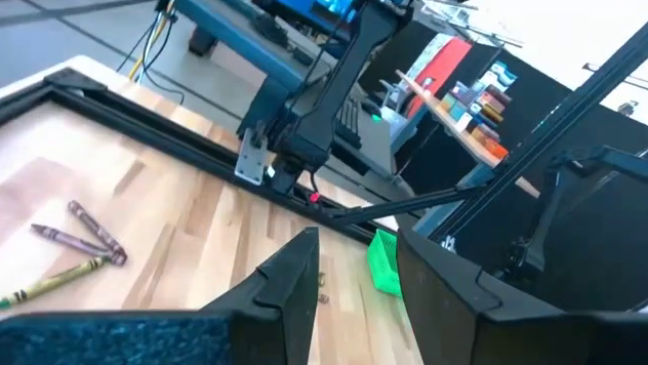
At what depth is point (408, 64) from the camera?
4110 millimetres

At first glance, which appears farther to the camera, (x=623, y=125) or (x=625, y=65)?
(x=623, y=125)

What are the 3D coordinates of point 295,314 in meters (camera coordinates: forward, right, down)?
(0.067, -0.006, 0.027)

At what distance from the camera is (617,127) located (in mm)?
2408

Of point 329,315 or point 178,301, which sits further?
point 329,315

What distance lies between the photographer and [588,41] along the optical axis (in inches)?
126.27

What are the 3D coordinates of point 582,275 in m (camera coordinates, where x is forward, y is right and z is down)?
(2.121, 1.696, 0.608)

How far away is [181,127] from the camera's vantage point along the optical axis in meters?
0.596

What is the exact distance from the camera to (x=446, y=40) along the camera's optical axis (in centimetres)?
368.1

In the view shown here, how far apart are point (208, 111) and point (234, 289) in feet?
9.368

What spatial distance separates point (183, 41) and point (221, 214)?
3.573 m

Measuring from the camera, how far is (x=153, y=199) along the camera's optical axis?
455mm

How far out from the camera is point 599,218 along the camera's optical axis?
7.166ft

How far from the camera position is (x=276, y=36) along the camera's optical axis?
94.4 centimetres

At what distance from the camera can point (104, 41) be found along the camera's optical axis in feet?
8.422

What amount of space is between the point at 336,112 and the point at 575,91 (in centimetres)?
41.7

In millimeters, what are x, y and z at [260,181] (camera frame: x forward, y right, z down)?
(608, -115, -1)

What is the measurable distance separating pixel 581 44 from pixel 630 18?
0.378 m

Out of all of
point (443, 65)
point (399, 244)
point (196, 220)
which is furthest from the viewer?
point (443, 65)

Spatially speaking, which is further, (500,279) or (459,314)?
(500,279)

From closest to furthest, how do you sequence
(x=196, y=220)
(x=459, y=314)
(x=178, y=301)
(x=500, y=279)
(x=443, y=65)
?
(x=459, y=314), (x=178, y=301), (x=196, y=220), (x=500, y=279), (x=443, y=65)

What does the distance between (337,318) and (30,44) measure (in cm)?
258.5

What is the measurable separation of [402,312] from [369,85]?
159.27 inches
